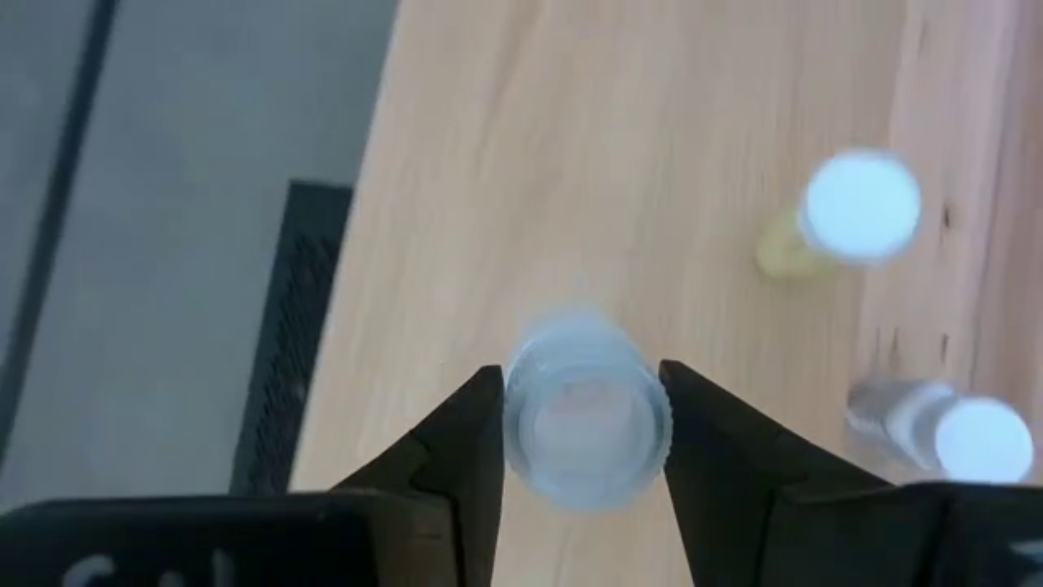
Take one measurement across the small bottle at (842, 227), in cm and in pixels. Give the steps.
Real span ≈ 2.4 cm
Endpoints: (806, 190), (877, 262)
Span in the image = sqrt((877 - 806)^2 + (262 - 190)^2) = 101 px
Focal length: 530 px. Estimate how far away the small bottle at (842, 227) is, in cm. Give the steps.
Depth = focal length * real span / span in the image = 530 * 2.4 / 101 = 12.6 cm
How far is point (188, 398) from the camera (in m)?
1.23
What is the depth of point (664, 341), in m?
0.19
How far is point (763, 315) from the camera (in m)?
0.18
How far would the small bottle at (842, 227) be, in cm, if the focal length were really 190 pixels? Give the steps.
Depth = focal length * real span / span in the image = 190 * 2.4 / 101 = 4.5 cm
